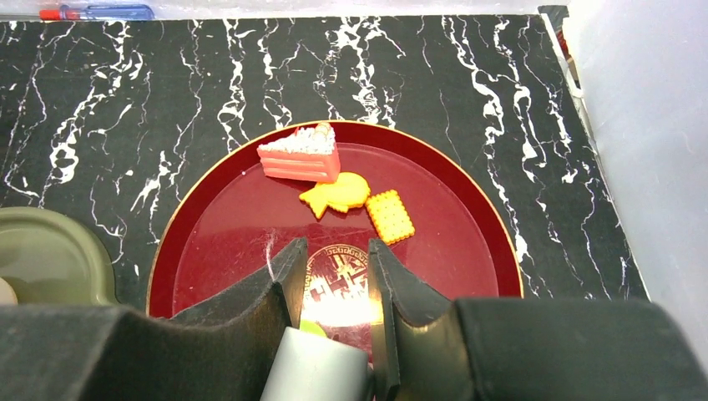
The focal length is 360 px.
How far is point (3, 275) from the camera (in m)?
0.296
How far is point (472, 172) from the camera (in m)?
0.368
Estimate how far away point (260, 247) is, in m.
0.320
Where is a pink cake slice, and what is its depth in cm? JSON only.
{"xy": [298, 158], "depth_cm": 31.7}
